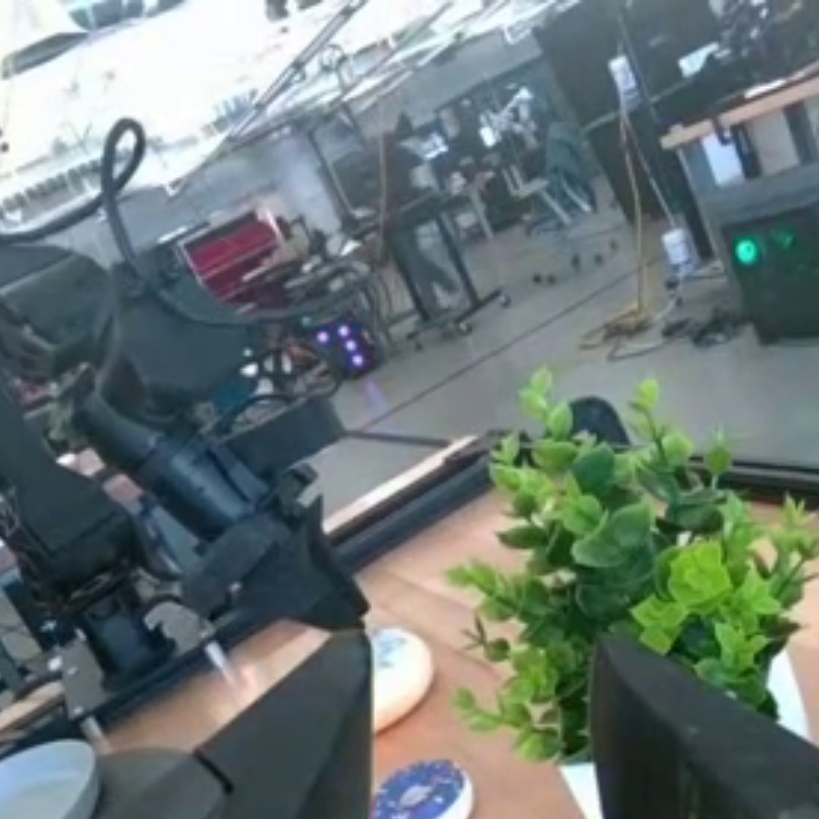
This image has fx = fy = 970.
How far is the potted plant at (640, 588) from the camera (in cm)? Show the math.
True size ≈ 10.0 cm
Endpoints: (514, 737), (726, 489)
Size in pixels = sqrt((726 - 514)^2 + (737 - 489)^2) = 326 px
Depth = focal length * true size / size in pixels = 970 * 10.0 / 326 = 29.8 cm
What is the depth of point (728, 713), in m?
0.08
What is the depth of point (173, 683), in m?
0.73
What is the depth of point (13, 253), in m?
0.56
